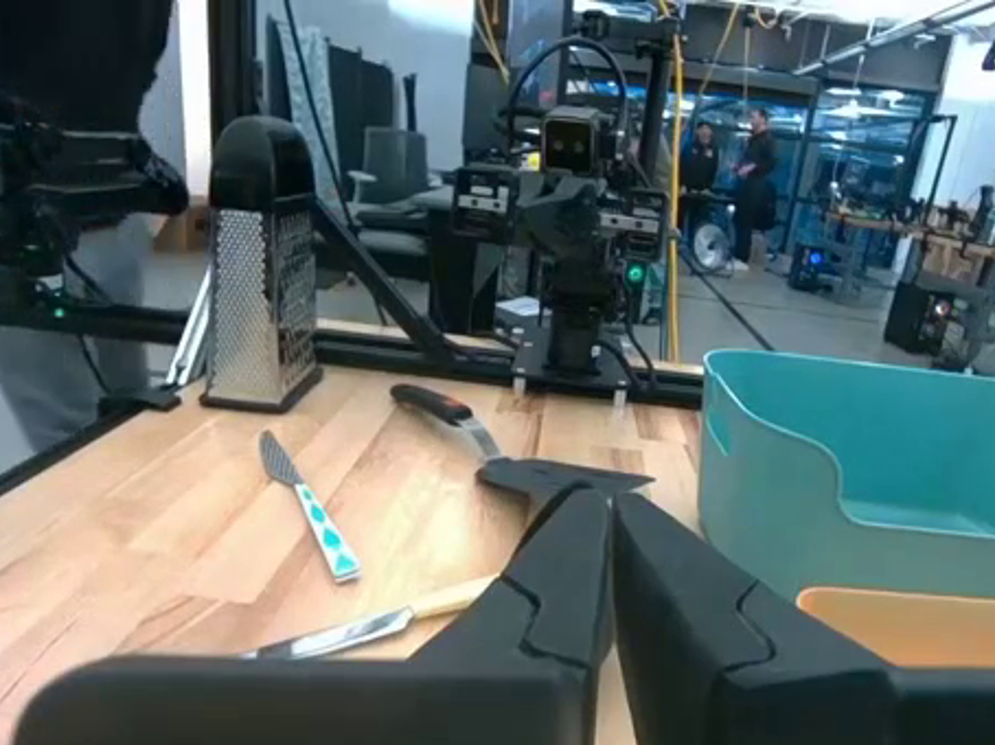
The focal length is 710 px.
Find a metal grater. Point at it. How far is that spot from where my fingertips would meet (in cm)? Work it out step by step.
Where the fingertips would meet: at (616, 519), depth ≈ 10.9 cm
Metal grater: at (264, 371), depth ≈ 61.7 cm
Ahead = object depth − fingertip depth = 61.7 − 10.9 = 50.8 cm
Right of the fingertips ≈ -25.7 cm
Down from the fingertips ≈ -4.2 cm
Total distance = √(ahead² + right² + down²) = √(50.8² + (-25.7)² + (-4.2)²) = 57.1 cm
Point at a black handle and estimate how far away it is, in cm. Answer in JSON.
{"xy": [410, 395], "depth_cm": 65.6}
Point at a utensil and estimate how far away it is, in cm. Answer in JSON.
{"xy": [342, 562], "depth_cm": 41.0}
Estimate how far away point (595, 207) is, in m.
0.556
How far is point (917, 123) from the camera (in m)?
5.572
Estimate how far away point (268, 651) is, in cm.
34.0
